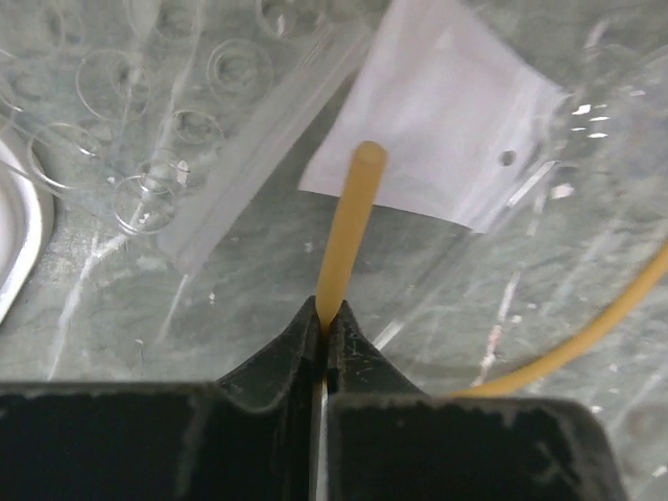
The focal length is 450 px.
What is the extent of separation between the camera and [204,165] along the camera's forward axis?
140 millimetres

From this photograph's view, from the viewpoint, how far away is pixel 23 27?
4.52 inches

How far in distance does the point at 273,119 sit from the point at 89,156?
0.054 m

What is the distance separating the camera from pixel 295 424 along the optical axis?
2.39 inches

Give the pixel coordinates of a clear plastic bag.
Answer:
(450, 136)

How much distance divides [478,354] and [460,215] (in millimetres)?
73

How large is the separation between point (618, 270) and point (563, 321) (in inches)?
1.37

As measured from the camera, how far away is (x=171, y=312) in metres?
0.158

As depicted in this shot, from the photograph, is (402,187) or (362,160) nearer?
(362,160)

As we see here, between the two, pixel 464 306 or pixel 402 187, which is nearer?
pixel 402 187

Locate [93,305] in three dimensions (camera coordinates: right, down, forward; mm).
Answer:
(-79, 18, 150)

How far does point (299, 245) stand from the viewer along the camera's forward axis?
0.525 feet

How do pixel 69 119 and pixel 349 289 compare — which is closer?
pixel 69 119

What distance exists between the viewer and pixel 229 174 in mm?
143

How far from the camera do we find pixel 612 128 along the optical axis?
17.4 centimetres

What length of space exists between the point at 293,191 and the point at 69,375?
10.1 centimetres

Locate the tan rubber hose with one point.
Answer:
(351, 224)

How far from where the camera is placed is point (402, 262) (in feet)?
0.570

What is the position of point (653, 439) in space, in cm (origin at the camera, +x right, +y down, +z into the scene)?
(20.3, 12.1, 27.6)
